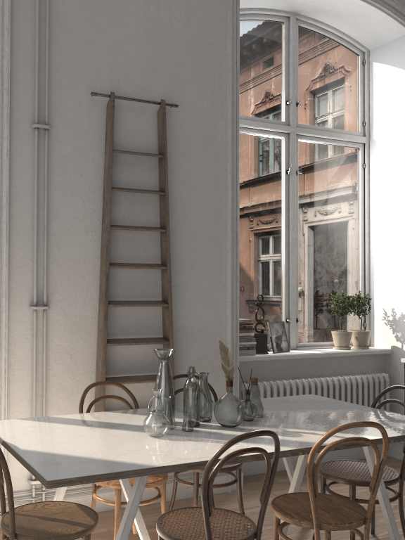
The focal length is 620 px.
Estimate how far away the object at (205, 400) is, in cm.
332.0
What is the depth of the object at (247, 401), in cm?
333.9
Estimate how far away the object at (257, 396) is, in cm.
344.9
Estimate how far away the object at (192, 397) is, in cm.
320.7
